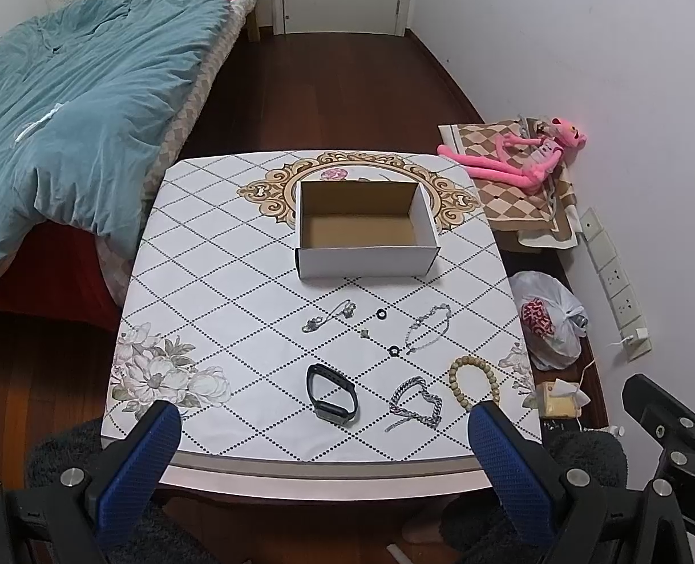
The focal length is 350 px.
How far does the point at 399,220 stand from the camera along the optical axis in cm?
54.0

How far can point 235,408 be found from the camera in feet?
1.243

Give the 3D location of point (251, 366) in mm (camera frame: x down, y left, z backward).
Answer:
(103, 117, -408)

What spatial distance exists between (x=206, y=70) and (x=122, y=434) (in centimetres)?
96.1

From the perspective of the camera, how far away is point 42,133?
1.234ft

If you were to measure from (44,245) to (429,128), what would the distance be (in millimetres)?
1498

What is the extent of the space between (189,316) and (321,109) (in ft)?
4.358

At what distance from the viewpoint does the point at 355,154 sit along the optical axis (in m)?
0.624

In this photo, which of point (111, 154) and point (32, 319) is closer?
point (111, 154)

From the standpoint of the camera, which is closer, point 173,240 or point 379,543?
point 173,240

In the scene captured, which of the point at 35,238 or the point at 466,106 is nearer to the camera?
the point at 35,238

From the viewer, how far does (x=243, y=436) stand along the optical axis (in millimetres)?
363

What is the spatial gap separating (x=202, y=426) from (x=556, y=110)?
1.258m

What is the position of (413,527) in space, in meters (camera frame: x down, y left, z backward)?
(0.528, -0.155, -0.615)

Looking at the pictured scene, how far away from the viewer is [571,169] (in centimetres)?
89.7

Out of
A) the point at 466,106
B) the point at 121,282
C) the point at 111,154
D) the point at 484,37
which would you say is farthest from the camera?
the point at 466,106

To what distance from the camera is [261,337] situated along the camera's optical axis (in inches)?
16.88

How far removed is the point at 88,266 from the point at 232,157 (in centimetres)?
33.7

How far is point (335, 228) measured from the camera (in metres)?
0.523

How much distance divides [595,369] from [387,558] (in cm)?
77.1

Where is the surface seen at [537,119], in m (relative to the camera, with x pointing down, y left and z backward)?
(-0.564, -0.662, -0.988)

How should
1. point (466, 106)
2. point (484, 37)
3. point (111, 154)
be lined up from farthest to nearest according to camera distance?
point (466, 106)
point (484, 37)
point (111, 154)

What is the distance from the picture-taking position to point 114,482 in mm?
60
